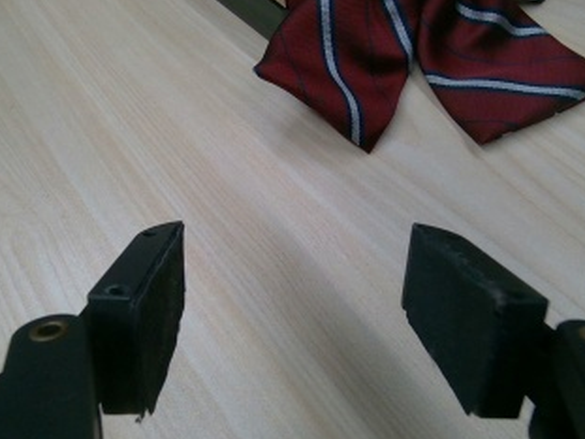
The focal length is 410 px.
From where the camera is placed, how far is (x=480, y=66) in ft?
0.621

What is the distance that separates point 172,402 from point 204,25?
0.188m

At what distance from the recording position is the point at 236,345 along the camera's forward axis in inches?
6.14

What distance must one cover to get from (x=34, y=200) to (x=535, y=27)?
0.248 meters

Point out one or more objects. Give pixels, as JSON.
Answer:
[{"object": "striped red bow tie", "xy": [422, 59]}]

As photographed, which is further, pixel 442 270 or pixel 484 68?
pixel 484 68

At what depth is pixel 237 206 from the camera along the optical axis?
178 millimetres

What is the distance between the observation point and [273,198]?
178 millimetres

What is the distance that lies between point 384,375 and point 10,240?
0.573 ft

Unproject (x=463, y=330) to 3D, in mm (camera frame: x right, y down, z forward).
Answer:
(32, 21, 80)

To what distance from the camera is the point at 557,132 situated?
0.180 m

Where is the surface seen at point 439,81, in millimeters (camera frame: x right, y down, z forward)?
(64, -61, 187)

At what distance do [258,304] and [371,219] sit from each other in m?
0.058

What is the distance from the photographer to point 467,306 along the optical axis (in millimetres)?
79

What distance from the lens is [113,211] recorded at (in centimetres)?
18.1

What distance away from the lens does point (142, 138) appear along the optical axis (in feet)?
0.640

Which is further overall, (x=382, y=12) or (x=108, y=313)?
(x=382, y=12)

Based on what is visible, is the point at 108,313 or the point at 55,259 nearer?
the point at 108,313
